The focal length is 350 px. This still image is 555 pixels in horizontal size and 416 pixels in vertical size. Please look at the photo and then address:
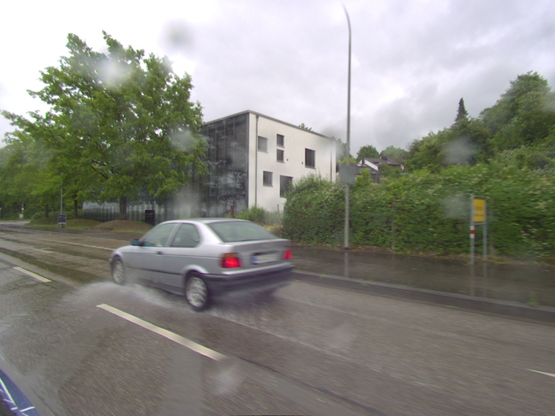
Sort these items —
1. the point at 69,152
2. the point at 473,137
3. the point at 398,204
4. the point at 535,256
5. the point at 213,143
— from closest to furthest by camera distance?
the point at 535,256, the point at 398,204, the point at 69,152, the point at 213,143, the point at 473,137

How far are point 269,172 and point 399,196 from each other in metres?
21.5

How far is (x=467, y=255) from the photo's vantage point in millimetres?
9872

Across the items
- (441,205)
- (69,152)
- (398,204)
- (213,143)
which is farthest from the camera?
(213,143)

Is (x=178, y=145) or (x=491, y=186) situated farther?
(x=178, y=145)

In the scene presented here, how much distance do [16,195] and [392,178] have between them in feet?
138

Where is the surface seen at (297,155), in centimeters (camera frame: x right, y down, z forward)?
(206, -527, 3573)

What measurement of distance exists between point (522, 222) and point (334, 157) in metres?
32.5

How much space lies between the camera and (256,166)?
31.0 meters

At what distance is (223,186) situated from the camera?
32.5 meters

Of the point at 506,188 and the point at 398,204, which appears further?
the point at 398,204

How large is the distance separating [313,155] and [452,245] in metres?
28.8

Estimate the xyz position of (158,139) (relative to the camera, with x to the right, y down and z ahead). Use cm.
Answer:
(-994, -549, 2861)

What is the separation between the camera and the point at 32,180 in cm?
3798

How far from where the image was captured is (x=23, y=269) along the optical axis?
9213mm

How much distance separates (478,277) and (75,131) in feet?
80.7

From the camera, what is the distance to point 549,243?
28.6ft

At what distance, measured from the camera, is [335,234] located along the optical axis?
1351 cm

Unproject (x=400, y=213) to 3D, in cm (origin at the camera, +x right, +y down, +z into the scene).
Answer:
(401, 17, 1130)

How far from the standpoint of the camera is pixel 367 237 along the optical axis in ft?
40.7

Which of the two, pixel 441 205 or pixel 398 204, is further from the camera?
pixel 398 204

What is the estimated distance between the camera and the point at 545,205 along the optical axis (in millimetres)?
8674

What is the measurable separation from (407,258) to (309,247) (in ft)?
25.2
